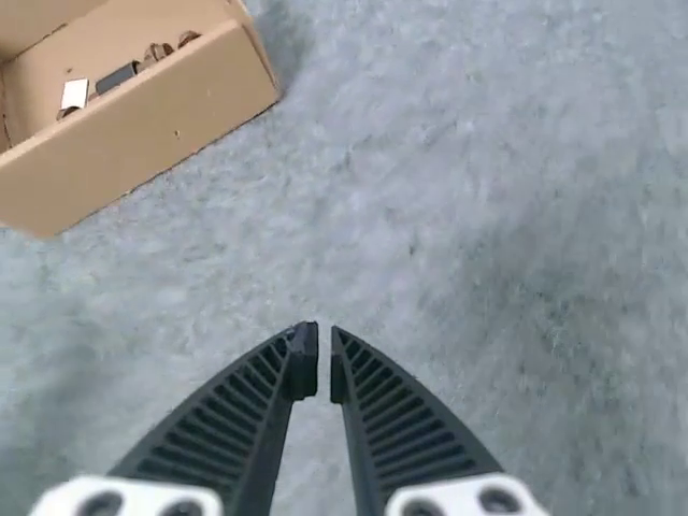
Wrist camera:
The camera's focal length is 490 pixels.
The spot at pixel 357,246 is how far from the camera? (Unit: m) 0.269 m.
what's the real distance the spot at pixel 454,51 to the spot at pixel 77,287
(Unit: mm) 269 mm.
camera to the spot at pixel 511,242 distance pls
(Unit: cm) 25.1 cm.
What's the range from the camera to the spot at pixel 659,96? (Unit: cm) 26.2 cm.
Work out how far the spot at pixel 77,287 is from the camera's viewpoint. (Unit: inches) 11.6 in.
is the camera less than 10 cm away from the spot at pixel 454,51 No.
